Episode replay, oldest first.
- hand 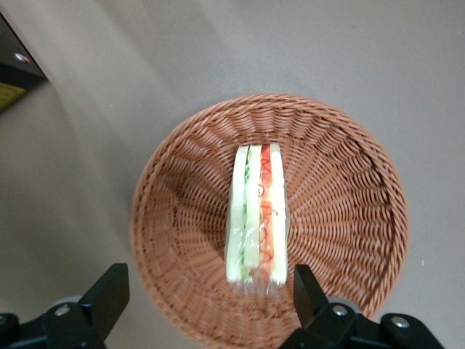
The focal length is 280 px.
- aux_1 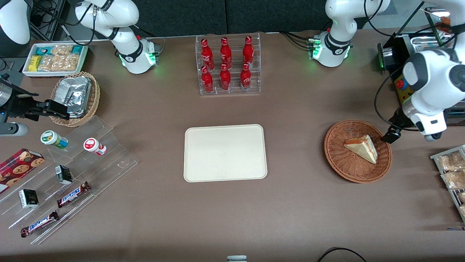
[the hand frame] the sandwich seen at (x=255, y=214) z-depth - 254 millimetres
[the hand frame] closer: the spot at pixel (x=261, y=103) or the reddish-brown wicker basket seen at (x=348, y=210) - the spot at pixel (x=261, y=103)
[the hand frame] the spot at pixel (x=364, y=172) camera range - 306 millimetres
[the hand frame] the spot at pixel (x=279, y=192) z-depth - 270 millimetres
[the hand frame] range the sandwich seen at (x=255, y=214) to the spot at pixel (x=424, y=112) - 250 millimetres
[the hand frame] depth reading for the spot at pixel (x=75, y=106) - 335 millimetres
